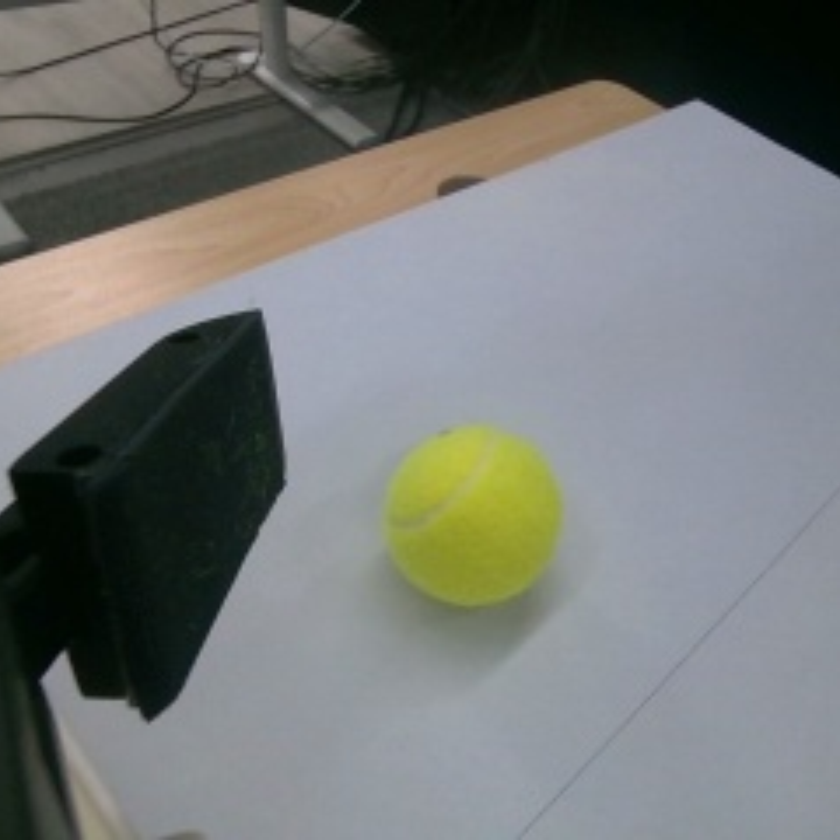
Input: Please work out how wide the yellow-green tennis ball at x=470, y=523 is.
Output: 6.3 cm.
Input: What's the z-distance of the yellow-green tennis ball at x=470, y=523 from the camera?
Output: 25.7 cm.
